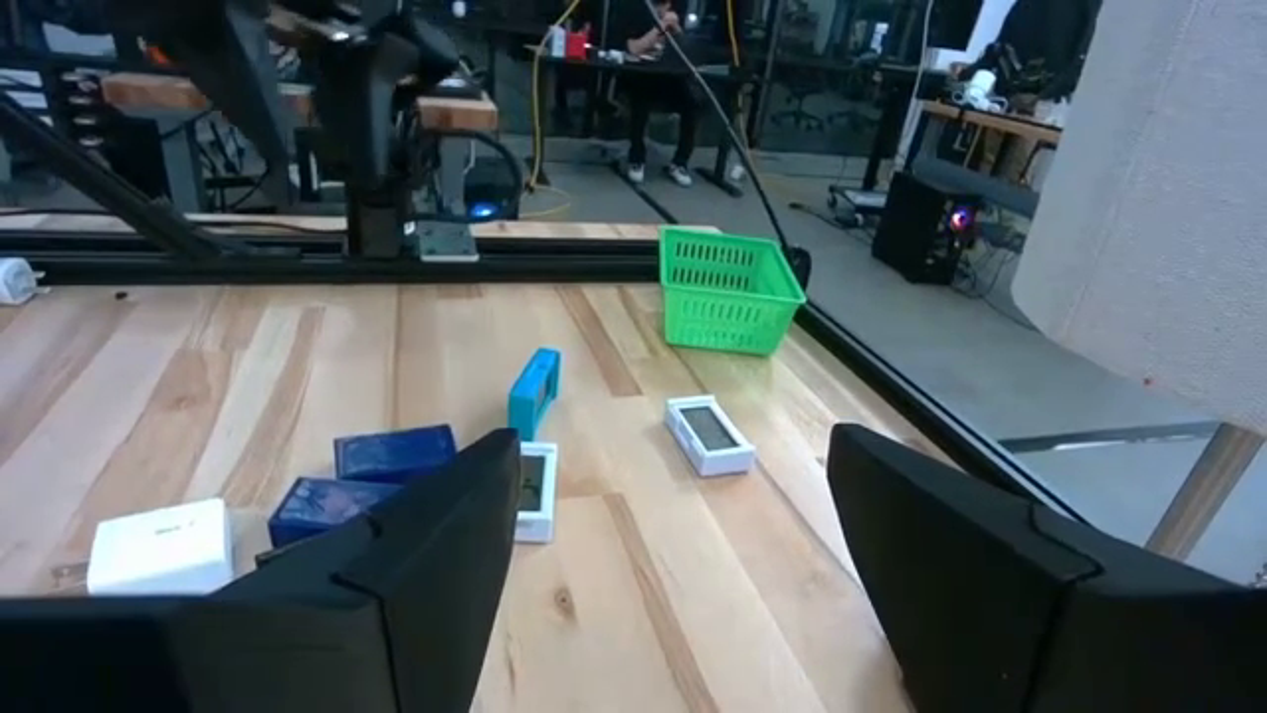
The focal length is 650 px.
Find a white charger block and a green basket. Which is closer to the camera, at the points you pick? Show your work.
White charger block: pixel (161, 547), depth ≈ 25.6 cm
Green basket: pixel (709, 258), depth ≈ 62.0 cm
Compare the depths: 25.6 < 62.0
Closer to the camera: white charger block
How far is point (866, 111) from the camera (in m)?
4.795
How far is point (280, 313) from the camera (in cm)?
50.0
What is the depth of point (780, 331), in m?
0.510
